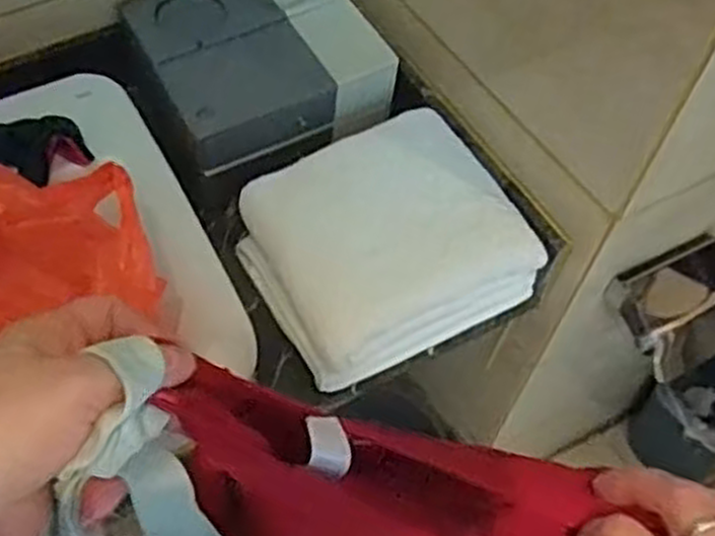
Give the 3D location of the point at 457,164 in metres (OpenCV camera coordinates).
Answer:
(0.105, -0.112, 0.883)

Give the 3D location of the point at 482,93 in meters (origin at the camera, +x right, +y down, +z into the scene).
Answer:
(0.132, -0.189, 0.886)

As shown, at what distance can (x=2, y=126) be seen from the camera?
84.4cm

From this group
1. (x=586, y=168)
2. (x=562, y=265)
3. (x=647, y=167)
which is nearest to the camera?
(x=647, y=167)

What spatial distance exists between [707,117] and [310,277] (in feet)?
1.24

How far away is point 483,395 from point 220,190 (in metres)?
0.47

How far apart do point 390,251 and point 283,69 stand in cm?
25.6

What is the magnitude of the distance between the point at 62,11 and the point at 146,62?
17.0 cm

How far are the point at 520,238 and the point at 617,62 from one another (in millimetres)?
208

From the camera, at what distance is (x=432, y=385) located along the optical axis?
51.56 inches

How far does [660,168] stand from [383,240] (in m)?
0.26

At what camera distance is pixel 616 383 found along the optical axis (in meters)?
1.41

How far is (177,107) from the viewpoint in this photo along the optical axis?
869 mm

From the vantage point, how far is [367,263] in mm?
813

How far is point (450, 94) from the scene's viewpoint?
938 millimetres

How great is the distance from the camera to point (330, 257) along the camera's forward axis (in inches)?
32.36

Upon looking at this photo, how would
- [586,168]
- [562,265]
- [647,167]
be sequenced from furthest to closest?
[562,265] > [586,168] > [647,167]

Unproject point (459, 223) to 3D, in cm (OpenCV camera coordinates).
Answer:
(10.1, -4.7, 84.0)

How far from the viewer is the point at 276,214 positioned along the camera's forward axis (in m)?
0.85

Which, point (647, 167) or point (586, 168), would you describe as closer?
point (647, 167)

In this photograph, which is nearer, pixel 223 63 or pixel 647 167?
pixel 647 167

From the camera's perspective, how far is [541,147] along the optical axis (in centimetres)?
83.6
